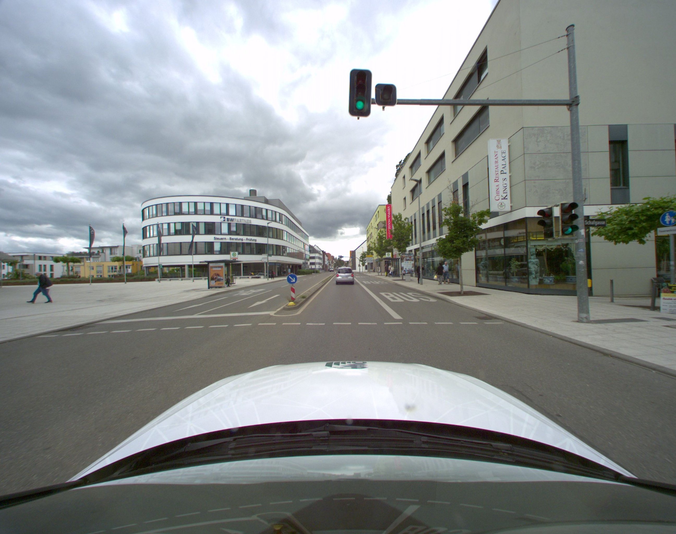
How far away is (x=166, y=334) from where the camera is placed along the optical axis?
634cm

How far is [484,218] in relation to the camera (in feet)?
43.3

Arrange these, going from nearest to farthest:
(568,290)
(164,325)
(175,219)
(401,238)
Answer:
1. (164,325)
2. (568,290)
3. (401,238)
4. (175,219)

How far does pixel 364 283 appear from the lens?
24.1 metres

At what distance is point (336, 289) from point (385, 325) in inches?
434

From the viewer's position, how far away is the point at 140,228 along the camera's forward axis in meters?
51.3

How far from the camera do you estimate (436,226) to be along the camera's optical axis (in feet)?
75.8

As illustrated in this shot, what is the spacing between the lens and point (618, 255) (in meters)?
11.8

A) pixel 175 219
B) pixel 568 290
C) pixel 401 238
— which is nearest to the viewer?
pixel 568 290

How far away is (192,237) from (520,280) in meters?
49.7

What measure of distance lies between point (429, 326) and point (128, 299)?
18.9 meters

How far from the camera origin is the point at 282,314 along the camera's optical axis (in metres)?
8.28

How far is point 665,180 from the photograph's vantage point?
11.9 metres

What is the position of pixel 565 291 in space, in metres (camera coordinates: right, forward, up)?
(10.36, 11.75, -1.17)

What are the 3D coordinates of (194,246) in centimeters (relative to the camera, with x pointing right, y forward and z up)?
(-2719, 4650, 350)

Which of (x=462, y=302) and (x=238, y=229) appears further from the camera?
(x=238, y=229)

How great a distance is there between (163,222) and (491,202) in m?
53.1

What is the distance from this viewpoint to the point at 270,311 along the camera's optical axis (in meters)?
9.10

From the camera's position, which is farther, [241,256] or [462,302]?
[241,256]

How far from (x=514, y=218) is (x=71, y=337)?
17285 mm

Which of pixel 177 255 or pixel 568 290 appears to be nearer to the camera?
pixel 568 290

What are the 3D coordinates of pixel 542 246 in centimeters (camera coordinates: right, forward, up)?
(980, 1243, 94)

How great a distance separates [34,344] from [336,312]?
7669mm
